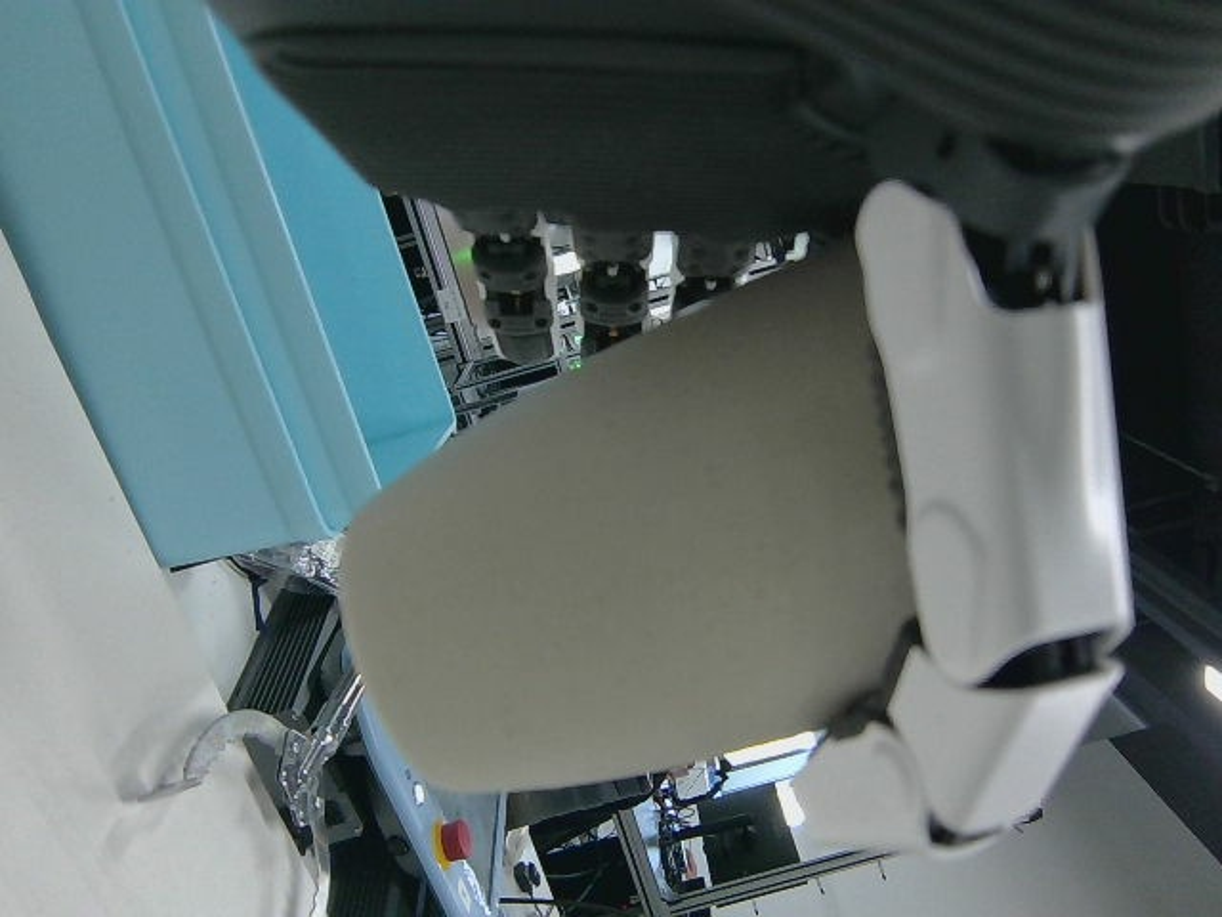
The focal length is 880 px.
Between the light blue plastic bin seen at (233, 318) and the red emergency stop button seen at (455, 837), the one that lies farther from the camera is the red emergency stop button.
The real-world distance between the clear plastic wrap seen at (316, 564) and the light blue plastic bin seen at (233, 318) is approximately 33.1 centimetres.
